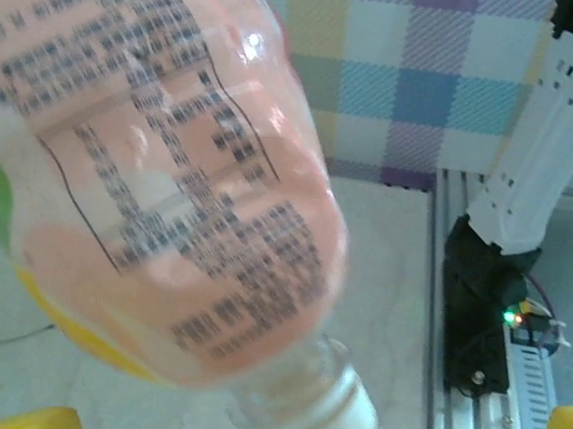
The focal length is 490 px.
Question: Compute the norm of the vector from the spot at (431, 259) to the spot at (322, 216). Report lengths in meters.
Answer: 0.609 m

Question: How far is the spot at (422, 332) from me, looking through this camera? Report lengths in meters.
Answer: 0.564 m

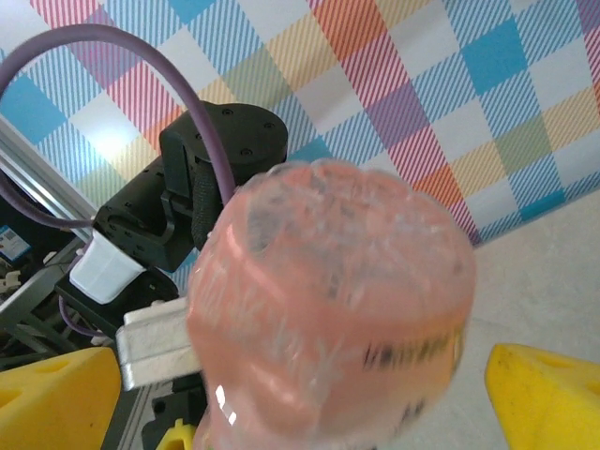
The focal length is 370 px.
Question: Compute the norm of the vector from the spot at (573, 256) to the spot at (447, 162). Report lengths in meters.
Answer: 0.253 m

Question: How far is the spot at (447, 162) from me, looking through this camera? Report lengths in meters.
Answer: 0.683 m

